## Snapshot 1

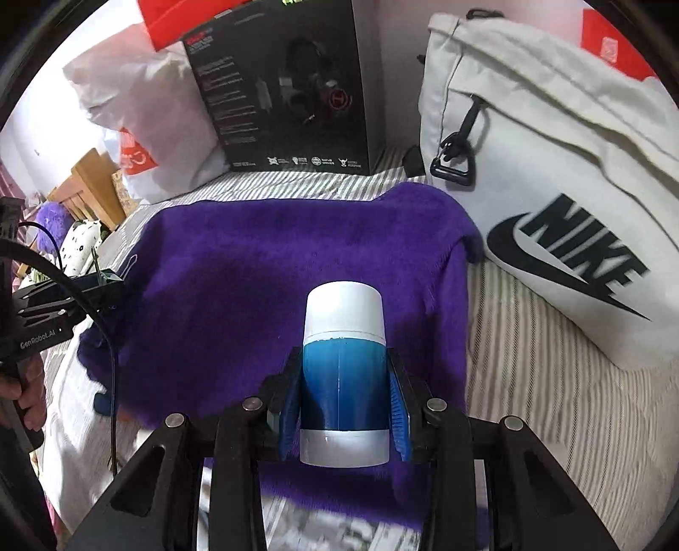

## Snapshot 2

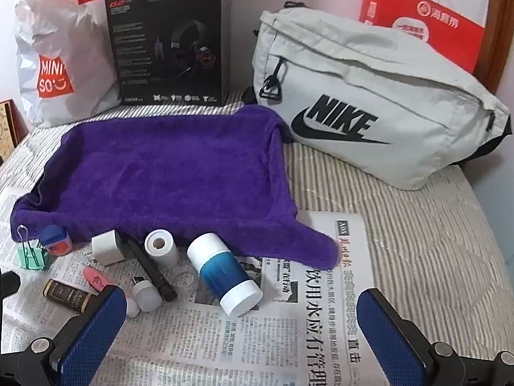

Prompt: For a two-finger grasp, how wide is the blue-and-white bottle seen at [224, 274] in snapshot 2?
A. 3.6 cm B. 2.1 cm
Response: A

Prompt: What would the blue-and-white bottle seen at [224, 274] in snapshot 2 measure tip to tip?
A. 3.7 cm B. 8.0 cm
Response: B

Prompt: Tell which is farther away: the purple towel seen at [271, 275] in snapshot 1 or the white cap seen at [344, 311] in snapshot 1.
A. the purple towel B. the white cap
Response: A

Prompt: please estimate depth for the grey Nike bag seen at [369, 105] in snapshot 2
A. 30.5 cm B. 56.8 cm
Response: A

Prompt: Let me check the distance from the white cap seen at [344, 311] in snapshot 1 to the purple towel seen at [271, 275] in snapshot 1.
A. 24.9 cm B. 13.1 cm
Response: B

